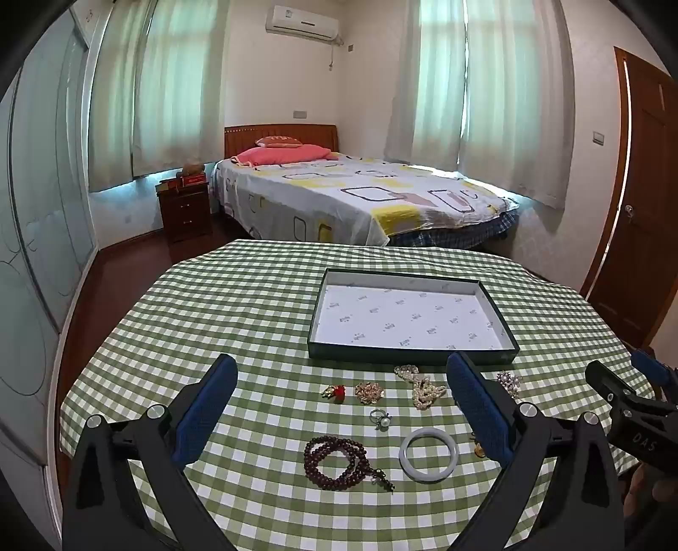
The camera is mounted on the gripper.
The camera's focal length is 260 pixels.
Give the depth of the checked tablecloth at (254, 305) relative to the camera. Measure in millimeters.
461 millimeters.
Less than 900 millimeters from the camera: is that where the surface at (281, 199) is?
No.
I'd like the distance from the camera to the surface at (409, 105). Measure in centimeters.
184.1 centimeters.
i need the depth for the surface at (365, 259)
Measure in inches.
25.2 inches.
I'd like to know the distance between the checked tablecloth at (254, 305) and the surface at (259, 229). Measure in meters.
1.125 meters.
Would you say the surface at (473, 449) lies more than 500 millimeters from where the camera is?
No.
